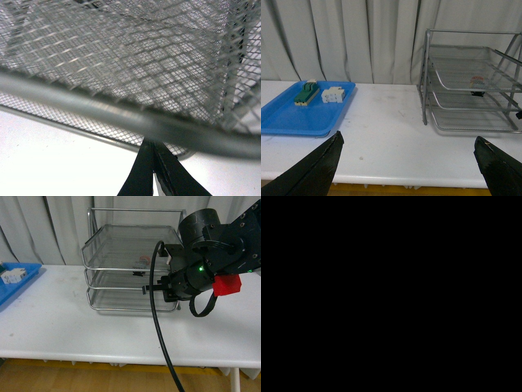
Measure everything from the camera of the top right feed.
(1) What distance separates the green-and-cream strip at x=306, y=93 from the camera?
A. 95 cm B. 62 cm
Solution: B.
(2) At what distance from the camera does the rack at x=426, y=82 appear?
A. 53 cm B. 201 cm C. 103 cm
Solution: A.
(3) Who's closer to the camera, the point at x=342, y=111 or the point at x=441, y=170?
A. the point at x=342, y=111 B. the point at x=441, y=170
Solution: B.
